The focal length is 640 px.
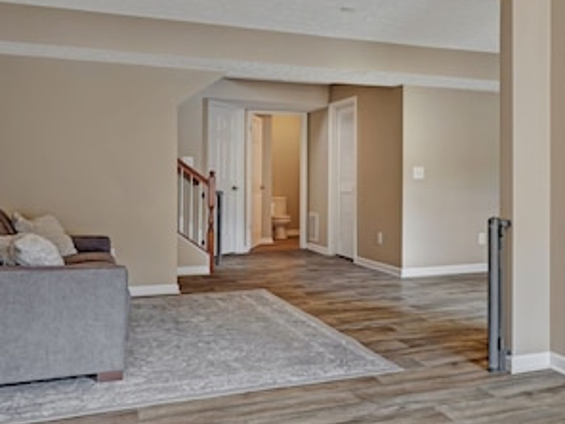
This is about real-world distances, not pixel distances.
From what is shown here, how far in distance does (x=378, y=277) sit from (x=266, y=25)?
304 cm

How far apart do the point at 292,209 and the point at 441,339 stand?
7.91 metres

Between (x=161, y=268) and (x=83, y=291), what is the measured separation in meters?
2.74

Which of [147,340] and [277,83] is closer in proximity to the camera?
[147,340]

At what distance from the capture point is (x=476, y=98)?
7279mm

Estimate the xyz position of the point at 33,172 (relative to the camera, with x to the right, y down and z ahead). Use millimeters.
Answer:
(-2091, -341, 5789)

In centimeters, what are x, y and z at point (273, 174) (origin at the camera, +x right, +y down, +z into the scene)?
(-11, -70, 1194)

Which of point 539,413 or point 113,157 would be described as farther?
point 113,157

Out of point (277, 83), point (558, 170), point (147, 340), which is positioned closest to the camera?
point (558, 170)

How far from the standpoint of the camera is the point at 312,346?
4121 millimetres

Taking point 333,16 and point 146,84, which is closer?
point 333,16

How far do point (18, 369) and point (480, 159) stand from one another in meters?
5.54

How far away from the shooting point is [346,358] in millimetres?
3826

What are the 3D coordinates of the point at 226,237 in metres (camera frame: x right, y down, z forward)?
(-0.75, 0.36, 9.19)

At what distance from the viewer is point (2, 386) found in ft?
11.6

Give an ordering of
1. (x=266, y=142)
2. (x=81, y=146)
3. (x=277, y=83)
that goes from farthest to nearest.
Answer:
1. (x=266, y=142)
2. (x=277, y=83)
3. (x=81, y=146)

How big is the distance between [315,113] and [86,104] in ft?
13.6

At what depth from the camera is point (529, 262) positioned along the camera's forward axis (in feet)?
11.3

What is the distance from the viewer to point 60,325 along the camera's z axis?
3.46 metres

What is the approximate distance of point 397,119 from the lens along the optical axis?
7.11m

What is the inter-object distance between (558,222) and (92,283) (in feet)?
8.30

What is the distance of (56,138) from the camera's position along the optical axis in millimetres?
5843

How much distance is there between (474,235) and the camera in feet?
24.2
